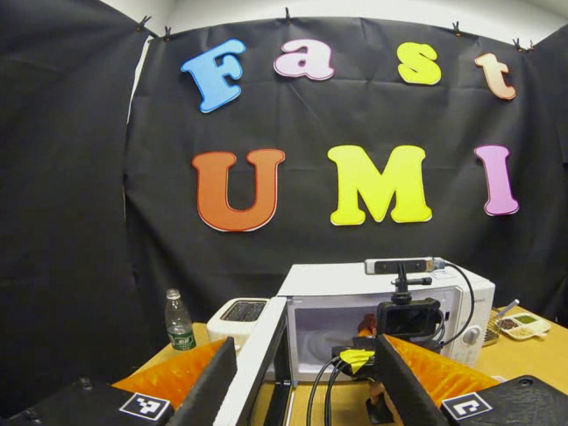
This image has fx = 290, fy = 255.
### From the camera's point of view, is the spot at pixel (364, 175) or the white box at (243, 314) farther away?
The spot at pixel (364, 175) is the farther one.

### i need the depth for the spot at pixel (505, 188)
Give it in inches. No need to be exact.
Depth: 30 inches.

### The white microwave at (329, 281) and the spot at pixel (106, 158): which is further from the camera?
Looks like the spot at pixel (106, 158).

